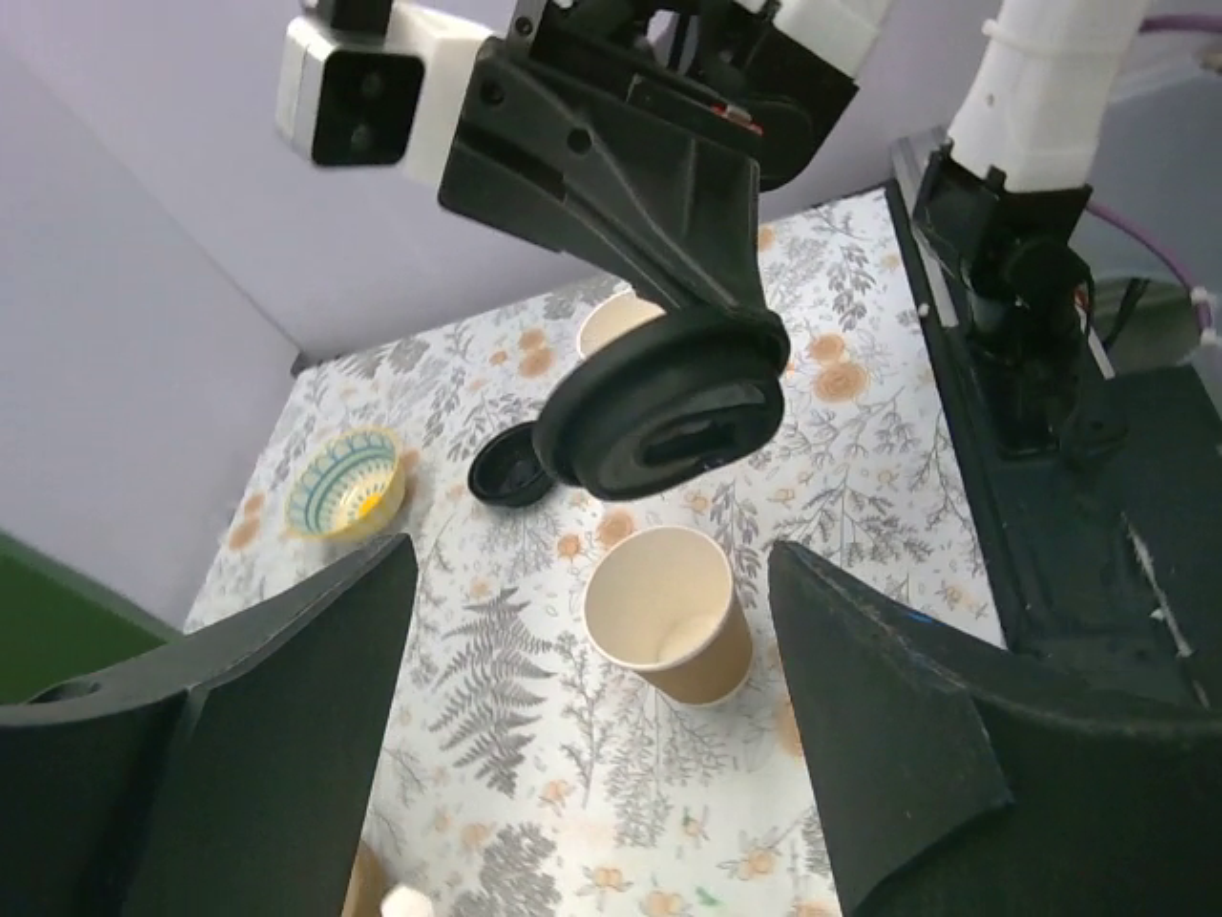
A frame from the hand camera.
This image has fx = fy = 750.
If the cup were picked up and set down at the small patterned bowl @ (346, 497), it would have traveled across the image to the left.
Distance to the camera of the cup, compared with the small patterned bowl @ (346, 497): closer.
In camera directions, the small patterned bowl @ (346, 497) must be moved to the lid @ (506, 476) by 6.3 inches right, 0.8 inches up and 2.4 inches back.
